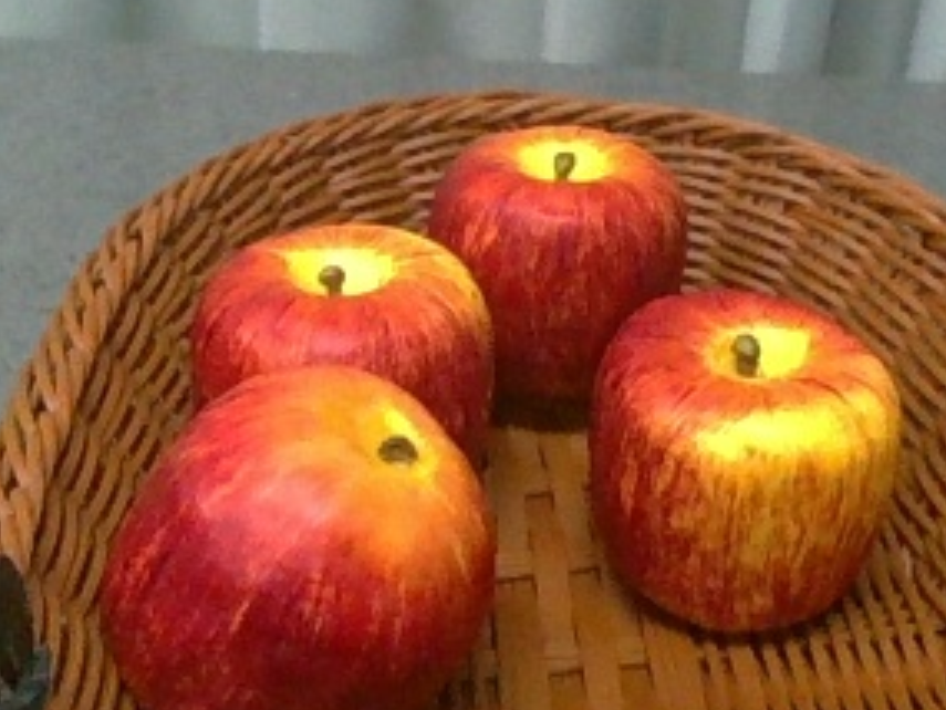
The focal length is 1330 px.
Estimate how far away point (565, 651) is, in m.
0.29
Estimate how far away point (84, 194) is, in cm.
50.9
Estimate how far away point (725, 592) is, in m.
0.28
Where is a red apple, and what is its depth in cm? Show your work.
Pixel: (373, 296)
Edges: (202, 295), (491, 355)
Size in the image = sqrt((491 - 202)^2 + (355 - 295)^2) = 295 px
Physical size ≈ 6.8 cm
Distance from the camera = focal length * physical size / size in the image = 1330 * 6.8 / 295 = 30.7 cm
